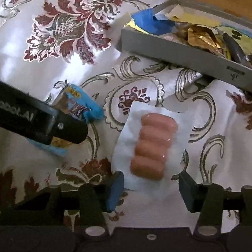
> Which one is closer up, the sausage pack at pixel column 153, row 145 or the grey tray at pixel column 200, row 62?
the sausage pack
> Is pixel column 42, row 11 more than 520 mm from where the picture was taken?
no
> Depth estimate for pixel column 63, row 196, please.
around 88 mm
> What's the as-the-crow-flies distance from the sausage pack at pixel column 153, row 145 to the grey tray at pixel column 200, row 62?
around 133 mm
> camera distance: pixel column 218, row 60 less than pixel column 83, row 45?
yes
